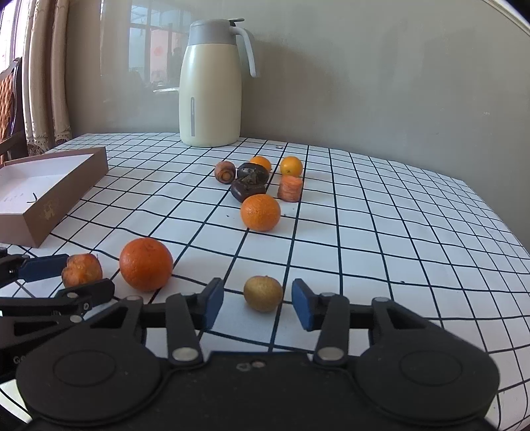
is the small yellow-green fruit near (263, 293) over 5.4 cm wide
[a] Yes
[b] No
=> [b]
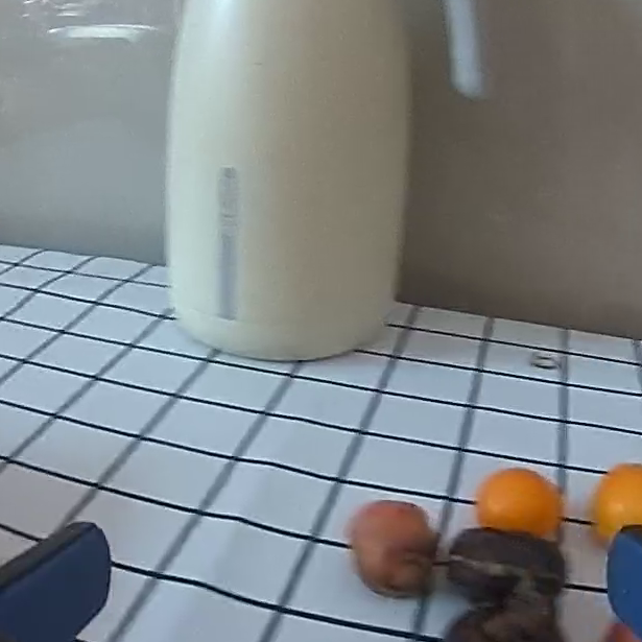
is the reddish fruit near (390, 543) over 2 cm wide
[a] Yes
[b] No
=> [a]
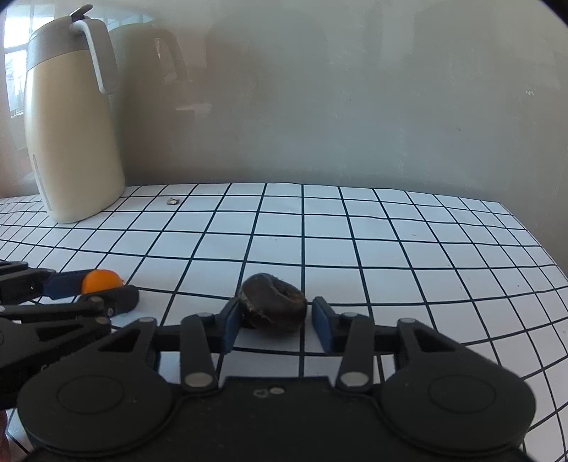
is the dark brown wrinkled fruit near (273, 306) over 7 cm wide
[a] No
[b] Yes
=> [a]
